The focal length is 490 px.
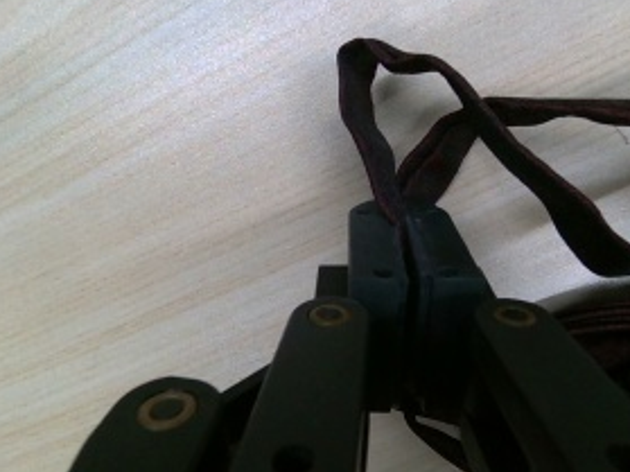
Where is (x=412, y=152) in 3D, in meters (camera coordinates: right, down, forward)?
(0.019, -0.016, 0.093)

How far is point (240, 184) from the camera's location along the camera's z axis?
0.376 ft

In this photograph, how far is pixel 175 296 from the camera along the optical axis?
0.120m

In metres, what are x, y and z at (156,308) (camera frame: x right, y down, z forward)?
(-0.037, 0.017, 0.121)

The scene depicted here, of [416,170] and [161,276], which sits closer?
[416,170]

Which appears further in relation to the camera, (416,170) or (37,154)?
(37,154)

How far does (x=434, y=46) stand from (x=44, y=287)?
0.355ft

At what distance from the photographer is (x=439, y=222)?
8.9 cm

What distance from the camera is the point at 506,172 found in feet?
0.334

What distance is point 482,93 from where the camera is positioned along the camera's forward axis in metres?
0.103

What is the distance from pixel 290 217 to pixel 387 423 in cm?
5.3

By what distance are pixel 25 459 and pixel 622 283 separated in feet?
0.491

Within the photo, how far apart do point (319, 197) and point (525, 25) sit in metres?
0.058

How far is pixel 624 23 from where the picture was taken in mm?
97

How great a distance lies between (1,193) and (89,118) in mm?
29

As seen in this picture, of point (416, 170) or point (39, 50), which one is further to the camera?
point (39, 50)

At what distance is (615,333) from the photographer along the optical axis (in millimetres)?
82

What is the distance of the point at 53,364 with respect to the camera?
0.127 meters

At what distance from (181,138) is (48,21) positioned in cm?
4.1

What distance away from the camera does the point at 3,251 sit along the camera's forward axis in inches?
4.98

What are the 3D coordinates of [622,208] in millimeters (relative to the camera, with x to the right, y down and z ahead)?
(67, -6, 101)
